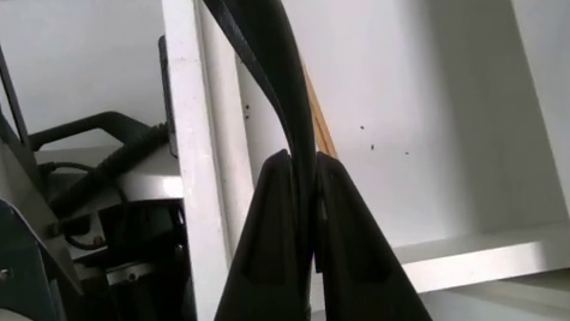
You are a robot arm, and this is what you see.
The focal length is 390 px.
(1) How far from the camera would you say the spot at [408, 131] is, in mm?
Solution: About 369 mm.
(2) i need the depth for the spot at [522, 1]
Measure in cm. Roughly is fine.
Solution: Estimated at 20 cm.
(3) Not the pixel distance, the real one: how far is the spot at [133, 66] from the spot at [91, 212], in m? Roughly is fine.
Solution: I'd say 0.37 m.
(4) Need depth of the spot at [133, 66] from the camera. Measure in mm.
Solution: It's roughly 756 mm from the lens.
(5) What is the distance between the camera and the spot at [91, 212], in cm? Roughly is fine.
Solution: 48 cm.
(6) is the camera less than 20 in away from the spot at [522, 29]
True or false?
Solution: true
